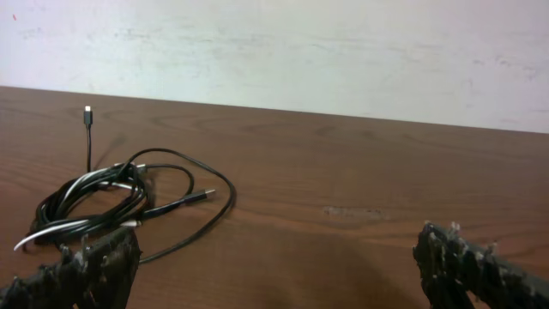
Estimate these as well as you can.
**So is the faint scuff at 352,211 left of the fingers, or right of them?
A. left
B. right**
B

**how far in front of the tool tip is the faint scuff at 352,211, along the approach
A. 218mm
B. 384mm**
A

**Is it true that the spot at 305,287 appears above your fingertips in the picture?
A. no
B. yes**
A

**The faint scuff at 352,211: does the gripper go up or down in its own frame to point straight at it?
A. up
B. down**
B

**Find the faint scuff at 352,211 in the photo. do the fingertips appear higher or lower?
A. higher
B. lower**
B

